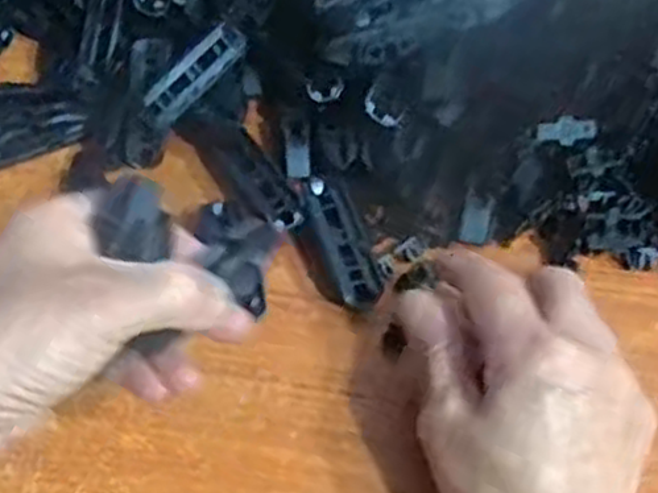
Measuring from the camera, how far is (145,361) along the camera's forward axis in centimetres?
35.6

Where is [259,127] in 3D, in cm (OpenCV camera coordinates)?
(-3.9, -6.6, 51.3)

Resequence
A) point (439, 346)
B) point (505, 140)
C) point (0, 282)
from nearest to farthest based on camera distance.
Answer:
1. point (0, 282)
2. point (439, 346)
3. point (505, 140)

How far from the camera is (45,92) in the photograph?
0.499m

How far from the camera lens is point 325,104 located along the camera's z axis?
487 mm

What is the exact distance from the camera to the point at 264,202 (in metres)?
0.458

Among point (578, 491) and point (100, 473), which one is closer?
point (578, 491)

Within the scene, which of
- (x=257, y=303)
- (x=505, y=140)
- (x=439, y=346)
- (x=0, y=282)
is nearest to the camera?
(x=0, y=282)

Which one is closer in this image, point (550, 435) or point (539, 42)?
point (550, 435)

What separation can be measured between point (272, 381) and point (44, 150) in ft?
0.611

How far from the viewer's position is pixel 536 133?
0.466m

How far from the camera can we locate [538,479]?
337 mm

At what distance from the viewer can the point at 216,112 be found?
0.492 metres

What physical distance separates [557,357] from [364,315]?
0.111 metres

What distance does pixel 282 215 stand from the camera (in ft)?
1.492

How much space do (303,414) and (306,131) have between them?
15.9 centimetres

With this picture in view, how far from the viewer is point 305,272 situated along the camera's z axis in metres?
0.451

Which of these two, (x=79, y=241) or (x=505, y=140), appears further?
(x=505, y=140)

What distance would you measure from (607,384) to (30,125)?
0.315 metres

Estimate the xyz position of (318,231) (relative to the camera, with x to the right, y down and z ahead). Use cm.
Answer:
(-0.6, -0.7, 44.9)

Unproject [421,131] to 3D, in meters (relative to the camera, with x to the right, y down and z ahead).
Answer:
(0.045, -0.057, 0.469)

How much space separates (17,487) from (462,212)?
243mm

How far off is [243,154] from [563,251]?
0.163 metres
